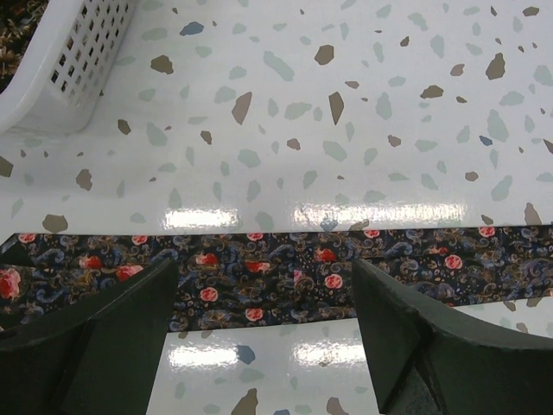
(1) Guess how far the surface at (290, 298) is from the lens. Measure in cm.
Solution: 23.9 centimetres
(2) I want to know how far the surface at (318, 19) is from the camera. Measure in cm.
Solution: 27.4 centimetres
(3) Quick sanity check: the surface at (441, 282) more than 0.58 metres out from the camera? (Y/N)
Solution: N
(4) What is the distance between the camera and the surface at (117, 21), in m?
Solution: 0.244 metres
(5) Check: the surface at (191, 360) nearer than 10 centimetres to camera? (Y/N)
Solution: N
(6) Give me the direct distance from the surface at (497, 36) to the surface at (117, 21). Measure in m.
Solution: 0.300 metres
